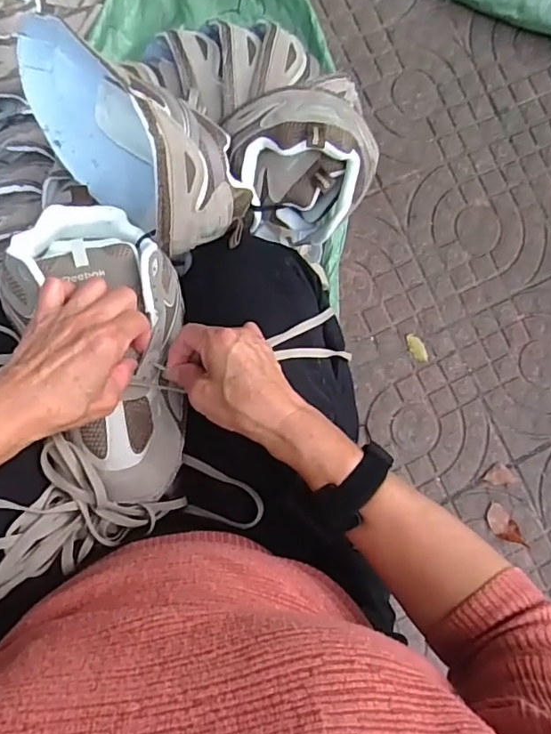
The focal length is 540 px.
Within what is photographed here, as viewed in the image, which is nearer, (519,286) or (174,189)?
(174,189)

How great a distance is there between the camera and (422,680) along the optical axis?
0.23 m

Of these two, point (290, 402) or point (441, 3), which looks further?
point (441, 3)

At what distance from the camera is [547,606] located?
1.075 feet

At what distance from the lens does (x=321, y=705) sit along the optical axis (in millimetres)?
211

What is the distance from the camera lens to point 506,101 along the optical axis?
875mm

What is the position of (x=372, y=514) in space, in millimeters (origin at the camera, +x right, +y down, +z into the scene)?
(66, 100, 364)

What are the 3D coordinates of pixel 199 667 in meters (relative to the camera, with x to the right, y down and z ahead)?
(-0.033, 0.131, 0.234)

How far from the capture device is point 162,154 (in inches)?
16.34

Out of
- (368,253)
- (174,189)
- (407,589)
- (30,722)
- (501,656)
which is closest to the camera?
(30,722)

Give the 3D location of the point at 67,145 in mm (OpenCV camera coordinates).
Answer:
(-203, -217, 524)

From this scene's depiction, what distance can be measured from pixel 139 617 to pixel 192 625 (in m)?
0.03

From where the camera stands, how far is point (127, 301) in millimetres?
417

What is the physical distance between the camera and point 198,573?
33.5 centimetres

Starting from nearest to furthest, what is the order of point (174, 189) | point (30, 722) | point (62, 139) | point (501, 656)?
point (30, 722), point (501, 656), point (174, 189), point (62, 139)

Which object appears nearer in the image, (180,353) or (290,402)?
(290,402)

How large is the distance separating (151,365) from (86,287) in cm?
8.3

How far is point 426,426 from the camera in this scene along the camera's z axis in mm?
855

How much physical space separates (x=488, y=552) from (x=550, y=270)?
681 mm

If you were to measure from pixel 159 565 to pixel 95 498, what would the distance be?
11.7cm

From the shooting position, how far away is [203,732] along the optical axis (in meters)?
0.20

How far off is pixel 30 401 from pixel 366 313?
0.59 meters

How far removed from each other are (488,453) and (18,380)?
73.6cm
